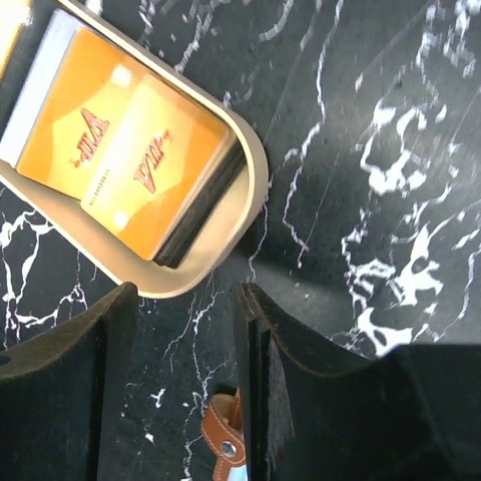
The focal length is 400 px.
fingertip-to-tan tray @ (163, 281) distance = 6.0 cm
